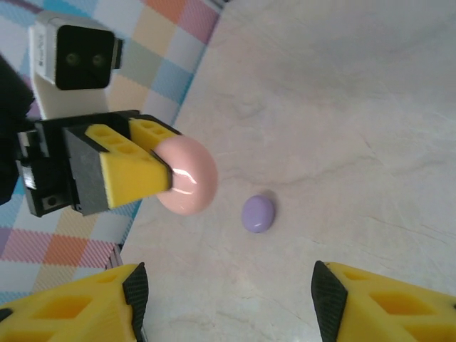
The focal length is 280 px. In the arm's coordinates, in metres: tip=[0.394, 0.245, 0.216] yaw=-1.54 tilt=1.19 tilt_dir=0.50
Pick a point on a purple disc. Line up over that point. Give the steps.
Purple disc: pixel (258, 214)
Where the gripper would land: (431, 306)
Error right in the picture ≈ -0.152 m
Error up in the picture ≈ 0.115 m
Picture right, in the arm's axes = (cos(yaw), sin(yaw)) = (cos(-1.54), sin(-1.54)) = (0.031, -1.000)
Picture up, in the arm's axes = (-sin(yaw), cos(yaw)) = (1.000, 0.031)
Move = error right · picture right + error up · picture up = -0.152 · (0.031, -1.000) + 0.115 · (1.000, 0.031) = (0.110, 0.156) m
New position = tip + move = (0.394, 0.245) + (0.110, 0.156) = (0.504, 0.401) m
Length of the move = √(0.110² + 0.156²) = 0.191 m
Lined up already (within 0.02 m)? 0.191 ≥ 0.02, so no
